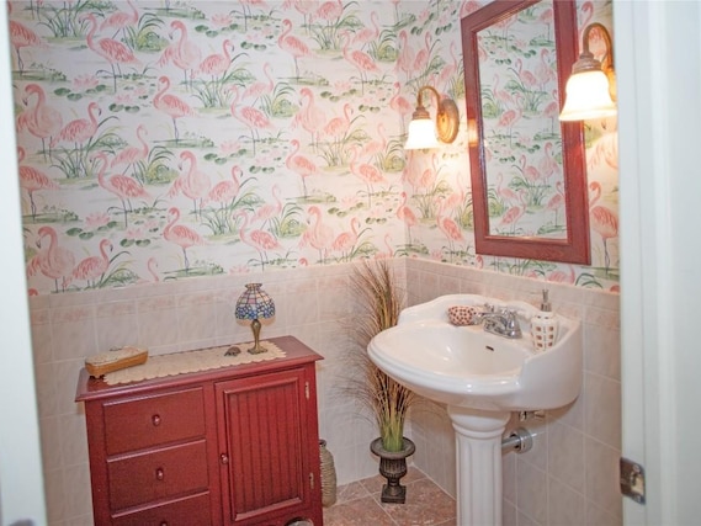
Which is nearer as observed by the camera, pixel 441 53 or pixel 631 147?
pixel 631 147

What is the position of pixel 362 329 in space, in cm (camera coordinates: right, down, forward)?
(6, 35, 281)

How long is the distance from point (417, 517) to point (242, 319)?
1232 millimetres

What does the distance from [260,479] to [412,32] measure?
2222 mm

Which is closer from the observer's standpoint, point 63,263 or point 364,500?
point 63,263

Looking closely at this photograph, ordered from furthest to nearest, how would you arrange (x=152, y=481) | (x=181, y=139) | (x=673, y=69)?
(x=181, y=139)
(x=152, y=481)
(x=673, y=69)

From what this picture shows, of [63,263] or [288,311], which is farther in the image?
[288,311]

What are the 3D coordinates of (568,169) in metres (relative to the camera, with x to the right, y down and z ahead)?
(0.75, -0.32, 1.87)

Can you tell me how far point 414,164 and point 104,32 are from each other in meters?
1.55

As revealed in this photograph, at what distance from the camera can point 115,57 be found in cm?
228

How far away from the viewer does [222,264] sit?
251 centimetres

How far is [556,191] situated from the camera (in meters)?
1.94

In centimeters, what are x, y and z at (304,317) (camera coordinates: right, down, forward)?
(-23, 27, 269)

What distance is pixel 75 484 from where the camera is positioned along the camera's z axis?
2304 mm

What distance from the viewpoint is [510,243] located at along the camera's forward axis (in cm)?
217

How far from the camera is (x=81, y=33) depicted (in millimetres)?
2222

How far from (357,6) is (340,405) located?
2.05 m

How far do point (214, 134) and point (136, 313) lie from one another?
889 millimetres

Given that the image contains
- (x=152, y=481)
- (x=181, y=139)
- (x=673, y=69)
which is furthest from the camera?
(x=181, y=139)

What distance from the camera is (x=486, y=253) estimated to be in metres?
2.31

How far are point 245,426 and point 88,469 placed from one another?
2.54ft

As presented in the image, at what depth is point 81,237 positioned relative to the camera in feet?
7.43

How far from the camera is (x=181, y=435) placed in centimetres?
209
